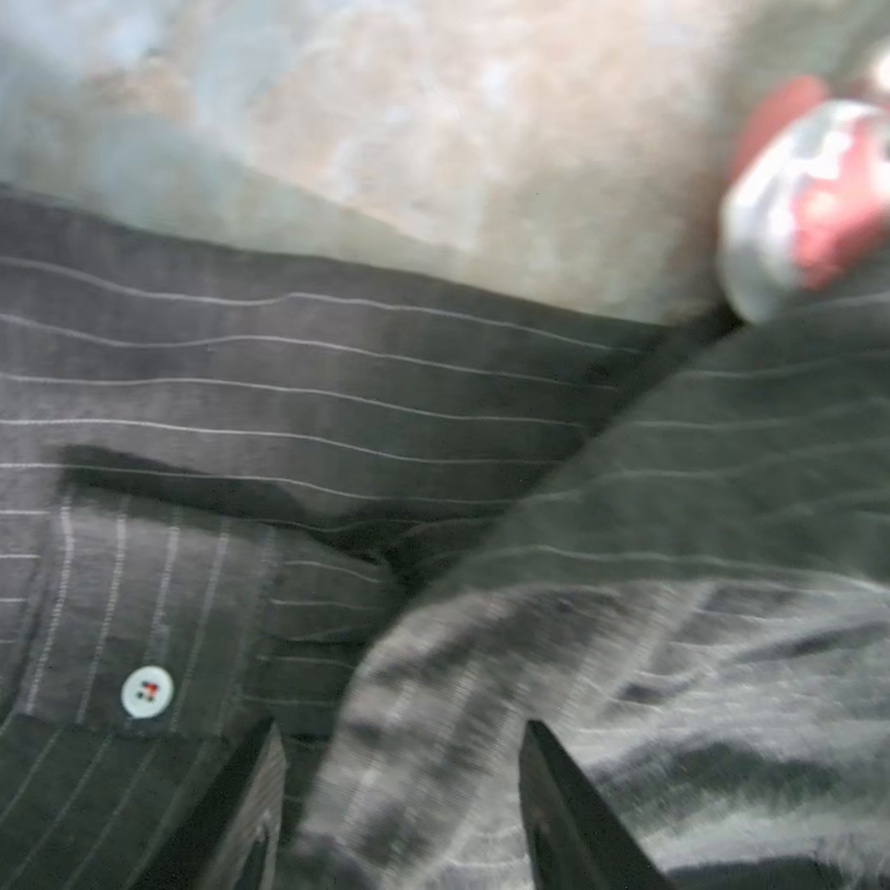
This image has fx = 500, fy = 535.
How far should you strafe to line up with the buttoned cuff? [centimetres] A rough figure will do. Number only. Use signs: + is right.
-7
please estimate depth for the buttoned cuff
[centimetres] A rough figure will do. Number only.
14
